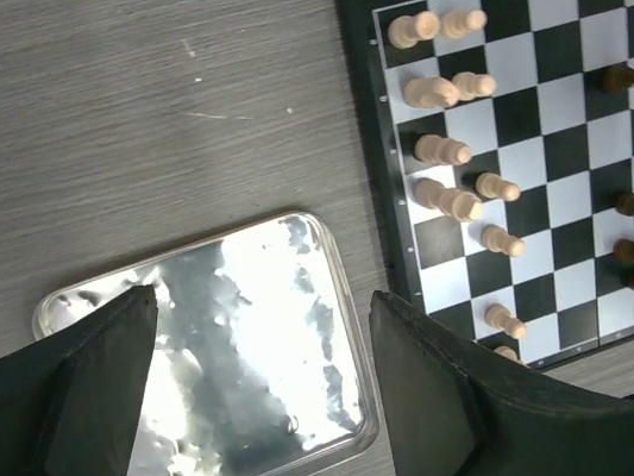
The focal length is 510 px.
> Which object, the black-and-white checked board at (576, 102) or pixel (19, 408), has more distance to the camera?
The black-and-white checked board at (576, 102).
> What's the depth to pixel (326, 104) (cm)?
~31.0cm.
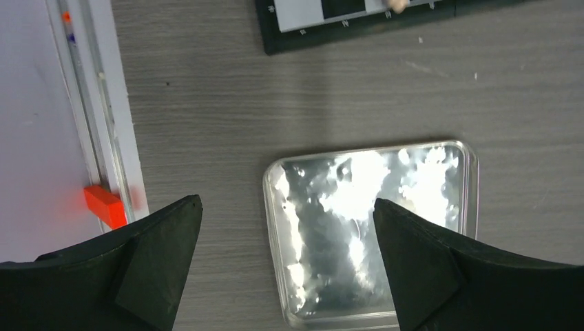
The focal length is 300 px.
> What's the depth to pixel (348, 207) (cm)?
~27.5cm.
